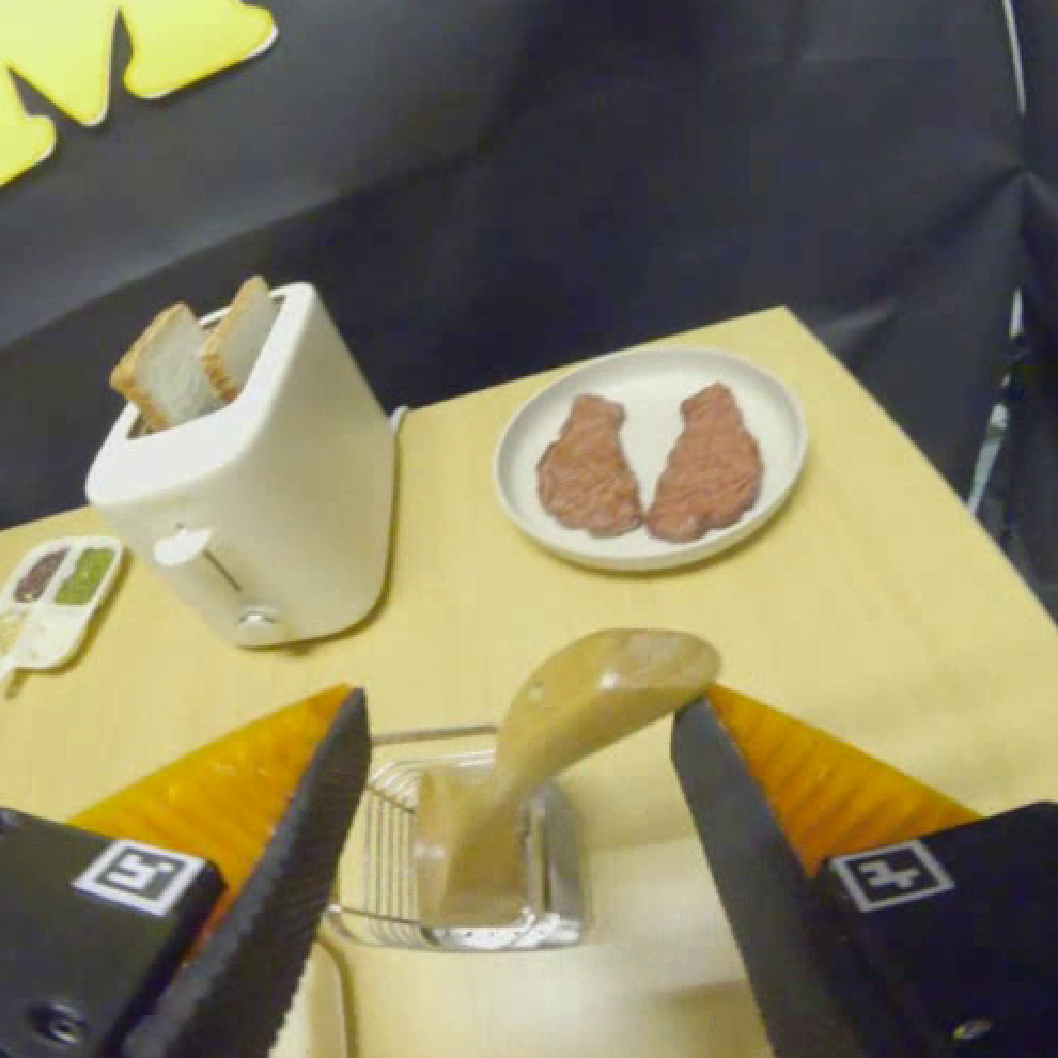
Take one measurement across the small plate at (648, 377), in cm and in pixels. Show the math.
Physical span ~ 20.1 cm
Edges: (498, 497), (803, 421)
Apparent span = sqrt((803 - 498)**2 + (497 - 421)**2) = 314 px
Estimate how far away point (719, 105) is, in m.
0.558
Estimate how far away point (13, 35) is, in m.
0.421
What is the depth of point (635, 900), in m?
0.217
